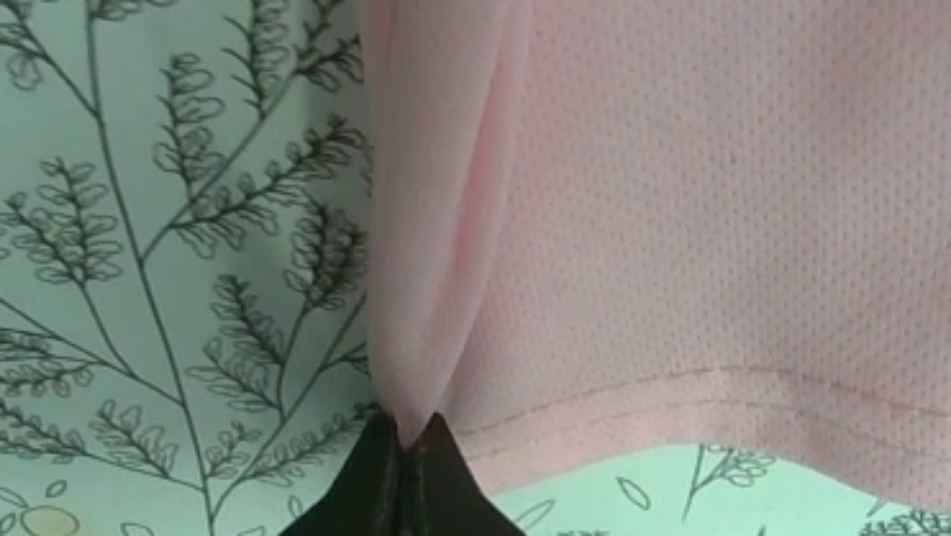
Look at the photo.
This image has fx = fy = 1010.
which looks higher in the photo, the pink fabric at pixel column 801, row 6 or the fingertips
The pink fabric at pixel column 801, row 6 is higher in the photo.
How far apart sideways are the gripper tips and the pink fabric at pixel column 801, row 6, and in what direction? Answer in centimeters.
About 4.2 cm right.
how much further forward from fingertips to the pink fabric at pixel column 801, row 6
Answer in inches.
About 0.5 in along the axis.
